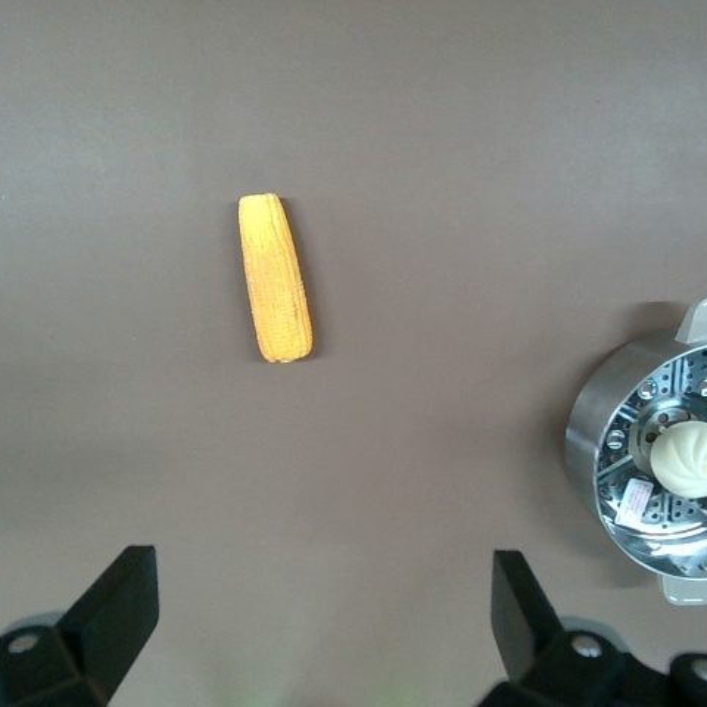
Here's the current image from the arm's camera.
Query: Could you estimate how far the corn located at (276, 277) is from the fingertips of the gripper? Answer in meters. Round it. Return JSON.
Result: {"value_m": 0.37}
